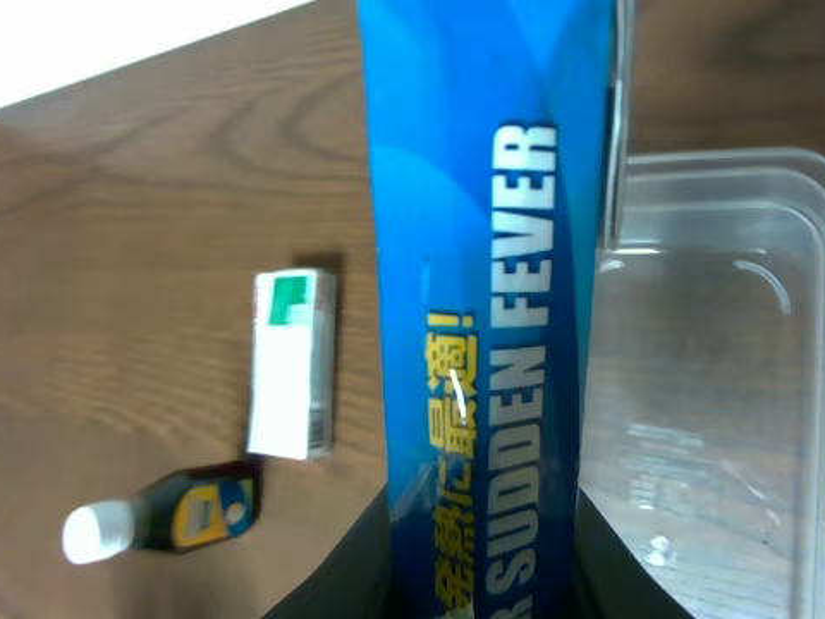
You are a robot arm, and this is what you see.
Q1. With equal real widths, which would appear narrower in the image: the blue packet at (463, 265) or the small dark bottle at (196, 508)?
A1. The small dark bottle.

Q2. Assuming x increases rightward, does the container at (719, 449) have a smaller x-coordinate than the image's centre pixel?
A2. No.

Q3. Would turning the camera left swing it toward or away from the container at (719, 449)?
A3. Away from.

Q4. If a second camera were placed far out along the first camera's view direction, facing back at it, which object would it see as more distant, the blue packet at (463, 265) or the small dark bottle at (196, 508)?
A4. The blue packet.

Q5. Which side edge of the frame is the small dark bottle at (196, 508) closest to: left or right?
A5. Left.

